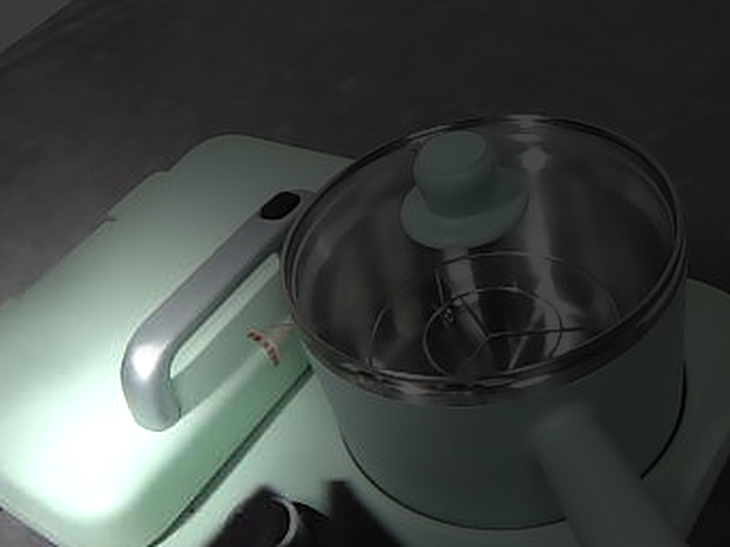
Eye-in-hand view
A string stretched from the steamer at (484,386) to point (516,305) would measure 7.0cm.
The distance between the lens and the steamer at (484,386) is 33.4cm.
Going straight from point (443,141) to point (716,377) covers 16.1cm.
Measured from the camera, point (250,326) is 45.0cm away.
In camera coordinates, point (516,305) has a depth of 39.5cm.
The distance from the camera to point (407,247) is 41.6cm.
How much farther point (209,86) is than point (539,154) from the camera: 41.1cm.
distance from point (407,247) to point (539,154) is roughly 6.8cm
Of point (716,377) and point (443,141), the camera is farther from point (716,377).
